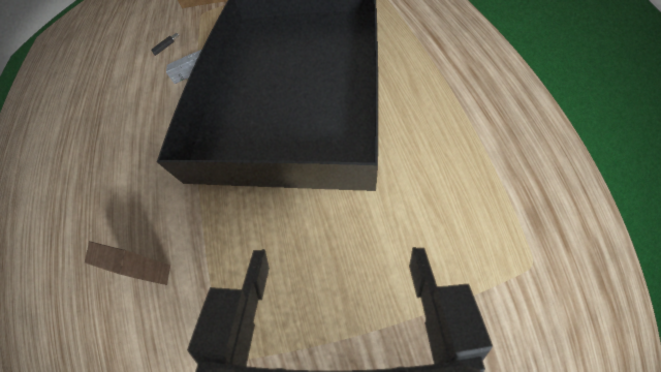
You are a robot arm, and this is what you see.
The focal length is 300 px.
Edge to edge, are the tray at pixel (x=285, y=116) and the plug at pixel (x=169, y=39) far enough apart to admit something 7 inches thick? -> Nope.
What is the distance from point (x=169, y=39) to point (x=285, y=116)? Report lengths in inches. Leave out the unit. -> 11
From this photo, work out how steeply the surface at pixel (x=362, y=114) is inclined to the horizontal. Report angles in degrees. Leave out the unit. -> 0
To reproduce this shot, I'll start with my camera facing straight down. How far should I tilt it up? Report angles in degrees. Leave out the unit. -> 24
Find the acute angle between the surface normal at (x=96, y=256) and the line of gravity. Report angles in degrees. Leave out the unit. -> 0
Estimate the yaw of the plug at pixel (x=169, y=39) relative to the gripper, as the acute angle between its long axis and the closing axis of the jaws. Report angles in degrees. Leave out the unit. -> 40
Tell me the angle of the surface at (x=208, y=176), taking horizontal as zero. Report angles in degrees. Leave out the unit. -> 90
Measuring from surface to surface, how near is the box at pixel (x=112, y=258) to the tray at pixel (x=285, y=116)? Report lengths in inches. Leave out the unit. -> 4
